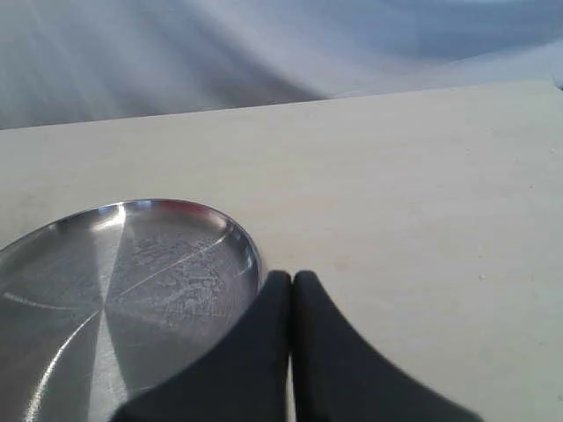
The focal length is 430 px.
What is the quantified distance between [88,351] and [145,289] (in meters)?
0.06

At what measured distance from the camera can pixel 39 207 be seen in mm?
493

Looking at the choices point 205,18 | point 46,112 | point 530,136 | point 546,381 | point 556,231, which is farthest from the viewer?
point 46,112

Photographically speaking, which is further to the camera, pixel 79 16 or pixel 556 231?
pixel 79 16

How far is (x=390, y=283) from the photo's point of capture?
0.35m

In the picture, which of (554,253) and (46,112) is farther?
(46,112)

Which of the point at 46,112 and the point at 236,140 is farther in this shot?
the point at 46,112

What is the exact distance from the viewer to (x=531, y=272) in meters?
0.35

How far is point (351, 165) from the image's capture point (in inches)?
19.95

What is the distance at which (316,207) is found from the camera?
0.45 metres

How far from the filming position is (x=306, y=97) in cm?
97.0

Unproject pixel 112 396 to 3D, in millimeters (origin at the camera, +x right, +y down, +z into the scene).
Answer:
(-112, 135, 291)

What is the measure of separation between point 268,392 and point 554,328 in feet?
1.05

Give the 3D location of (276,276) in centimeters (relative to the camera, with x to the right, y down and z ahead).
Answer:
(-0.1, 2.2, 11.2)

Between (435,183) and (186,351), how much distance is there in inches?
11.90

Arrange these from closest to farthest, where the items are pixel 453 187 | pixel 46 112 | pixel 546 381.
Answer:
1. pixel 546 381
2. pixel 453 187
3. pixel 46 112

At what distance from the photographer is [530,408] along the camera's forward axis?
0.865ft

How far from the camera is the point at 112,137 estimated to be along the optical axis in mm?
628

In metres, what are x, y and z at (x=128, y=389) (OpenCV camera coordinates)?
(-0.102, 0.132, 0.294)

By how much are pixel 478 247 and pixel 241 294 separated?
208 millimetres

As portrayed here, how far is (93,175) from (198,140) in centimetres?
14.1

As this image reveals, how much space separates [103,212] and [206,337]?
19.1 centimetres

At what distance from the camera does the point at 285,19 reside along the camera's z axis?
0.88 meters
